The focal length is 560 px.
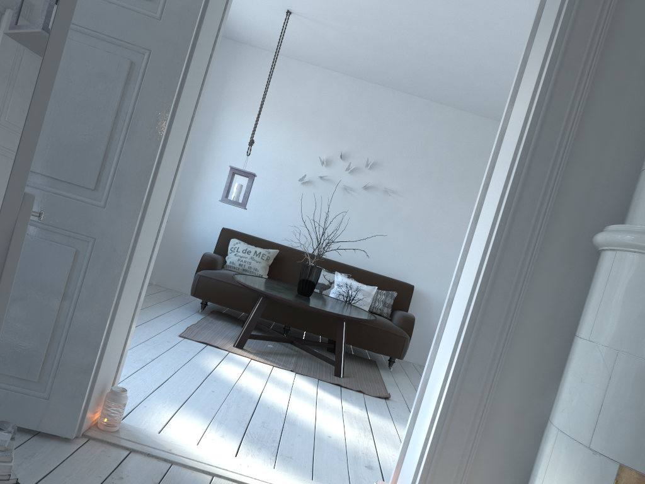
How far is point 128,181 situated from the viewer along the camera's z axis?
2.06 m

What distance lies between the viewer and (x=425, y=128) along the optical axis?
20.0 ft

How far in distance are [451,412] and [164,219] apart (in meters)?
1.42

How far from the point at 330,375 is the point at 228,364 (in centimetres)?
93

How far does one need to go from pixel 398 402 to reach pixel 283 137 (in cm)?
321

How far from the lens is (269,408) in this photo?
10.5ft

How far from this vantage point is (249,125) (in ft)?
20.1

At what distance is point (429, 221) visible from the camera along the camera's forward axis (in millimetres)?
6129

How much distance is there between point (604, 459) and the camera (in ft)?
5.53

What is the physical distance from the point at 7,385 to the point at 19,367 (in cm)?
8

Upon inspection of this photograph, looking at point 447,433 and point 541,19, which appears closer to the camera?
point 447,433

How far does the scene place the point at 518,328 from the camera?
7.10 ft

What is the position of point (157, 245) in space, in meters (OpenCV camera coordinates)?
(-0.72, -0.03, 2.43)

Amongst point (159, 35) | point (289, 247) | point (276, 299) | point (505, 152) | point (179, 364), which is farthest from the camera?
point (289, 247)

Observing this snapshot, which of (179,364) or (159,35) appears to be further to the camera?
(179,364)

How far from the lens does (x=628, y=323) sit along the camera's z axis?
172 centimetres

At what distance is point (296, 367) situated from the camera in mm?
4346

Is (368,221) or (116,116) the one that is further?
(368,221)

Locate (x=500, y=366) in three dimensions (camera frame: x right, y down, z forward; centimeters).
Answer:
(67, 43, 211)

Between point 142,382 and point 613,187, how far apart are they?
243 cm

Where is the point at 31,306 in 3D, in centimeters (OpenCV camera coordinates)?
(-106, 20, 204)

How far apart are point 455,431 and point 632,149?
1274 millimetres

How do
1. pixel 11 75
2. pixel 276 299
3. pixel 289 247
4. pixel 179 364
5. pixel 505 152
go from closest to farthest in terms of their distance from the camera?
pixel 11 75, pixel 505 152, pixel 179 364, pixel 276 299, pixel 289 247
